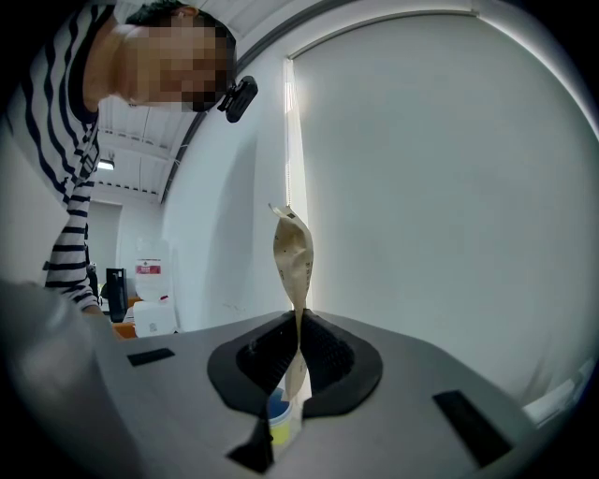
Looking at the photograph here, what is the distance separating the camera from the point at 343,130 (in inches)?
13.61

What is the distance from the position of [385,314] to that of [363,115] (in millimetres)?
525

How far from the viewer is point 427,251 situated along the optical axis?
22.1 centimetres

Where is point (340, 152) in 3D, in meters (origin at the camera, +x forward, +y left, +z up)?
(0.347, -0.105, 0.243)

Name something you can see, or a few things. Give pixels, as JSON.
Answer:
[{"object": "pouch", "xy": [292, 253]}]

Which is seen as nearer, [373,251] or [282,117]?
[373,251]

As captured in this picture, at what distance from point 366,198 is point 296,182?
0.200m

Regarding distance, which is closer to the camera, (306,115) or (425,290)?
(425,290)

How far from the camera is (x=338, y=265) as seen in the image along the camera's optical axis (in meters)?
0.322

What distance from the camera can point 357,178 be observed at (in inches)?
12.41

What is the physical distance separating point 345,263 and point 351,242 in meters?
0.049

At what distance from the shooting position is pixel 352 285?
0.976 ft

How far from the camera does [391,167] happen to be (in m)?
0.271

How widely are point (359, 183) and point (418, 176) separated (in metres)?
0.135

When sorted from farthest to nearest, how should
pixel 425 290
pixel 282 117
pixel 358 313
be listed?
pixel 282 117
pixel 358 313
pixel 425 290

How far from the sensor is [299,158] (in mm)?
418

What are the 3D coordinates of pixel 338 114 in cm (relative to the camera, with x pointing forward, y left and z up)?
(36.0, -11.7, 40.9)

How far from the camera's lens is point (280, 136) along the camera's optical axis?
343 millimetres
